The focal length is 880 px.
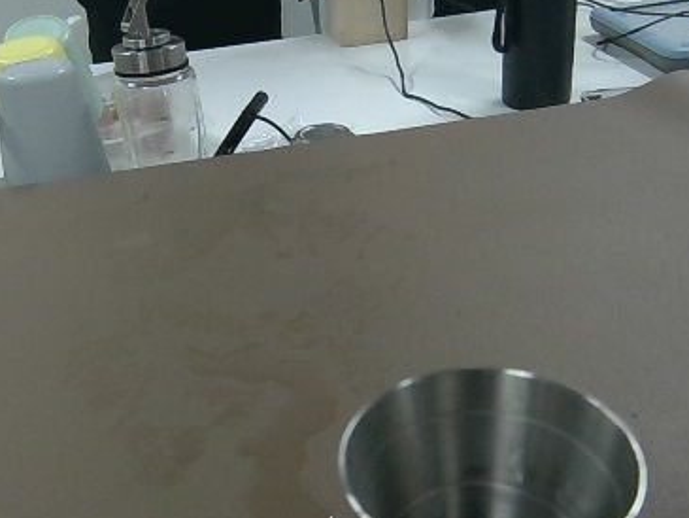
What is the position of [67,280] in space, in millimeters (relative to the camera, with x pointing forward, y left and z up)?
(438, 140, -11)

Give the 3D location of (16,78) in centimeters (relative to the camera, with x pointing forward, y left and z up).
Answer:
(57.1, 21.7, 12.0)

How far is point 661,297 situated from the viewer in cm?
39.2

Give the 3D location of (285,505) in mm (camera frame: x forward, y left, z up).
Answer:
(292, 20, -82)

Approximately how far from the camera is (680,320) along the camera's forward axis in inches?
14.83

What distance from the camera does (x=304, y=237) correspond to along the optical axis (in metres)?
0.465

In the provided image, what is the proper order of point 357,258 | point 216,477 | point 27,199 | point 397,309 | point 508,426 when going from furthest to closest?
point 27,199
point 357,258
point 397,309
point 216,477
point 508,426

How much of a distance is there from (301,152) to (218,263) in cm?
15.1

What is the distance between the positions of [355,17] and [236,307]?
832mm

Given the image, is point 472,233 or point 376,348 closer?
point 376,348

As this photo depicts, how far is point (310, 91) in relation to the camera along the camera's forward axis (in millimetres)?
1024

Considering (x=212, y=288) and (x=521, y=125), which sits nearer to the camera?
(x=212, y=288)

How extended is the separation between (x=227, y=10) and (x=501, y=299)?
1.257 m

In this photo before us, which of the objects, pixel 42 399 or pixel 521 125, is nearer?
pixel 42 399

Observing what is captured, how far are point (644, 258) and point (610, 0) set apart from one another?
0.969m

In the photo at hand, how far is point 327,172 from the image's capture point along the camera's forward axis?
0.540 m

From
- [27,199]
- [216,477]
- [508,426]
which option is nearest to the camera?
[508,426]

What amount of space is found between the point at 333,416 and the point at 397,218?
0.171m

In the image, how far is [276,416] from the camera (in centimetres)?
33.3

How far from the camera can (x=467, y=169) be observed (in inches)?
20.84

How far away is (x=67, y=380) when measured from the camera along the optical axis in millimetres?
362

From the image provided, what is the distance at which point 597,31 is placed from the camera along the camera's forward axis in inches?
44.11

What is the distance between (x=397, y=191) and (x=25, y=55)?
0.307 meters
